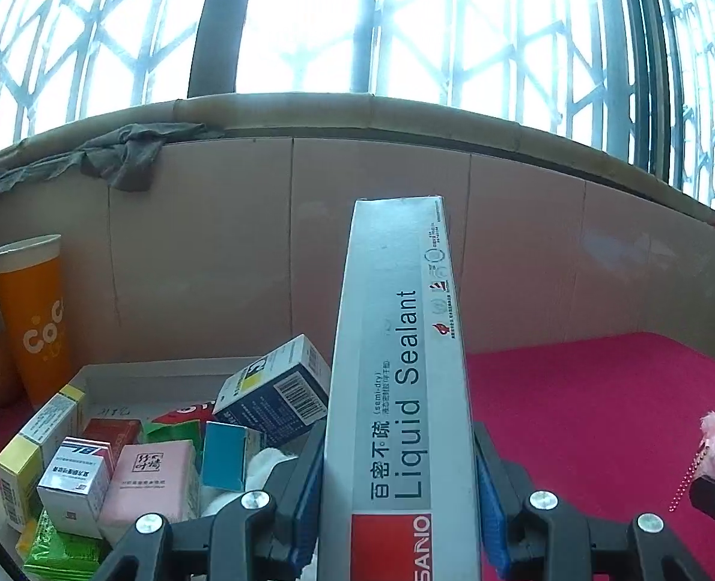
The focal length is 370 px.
the grey liquid sealant box near <401, 408> camera distance: 10.2 cm
camera depth of the surface at <345, 448>: 9.6 cm
lens-to-surface at <468, 567> distance: 6.7 cm
more remote of the surface at <654, 330> and the surface at <95, 436>: the surface at <654, 330>
farther from camera (the surface at <366, 47> vs the surface at <651, 456>): the surface at <366, 47>
the surface at <165, 246> range from camera: 33.9 cm
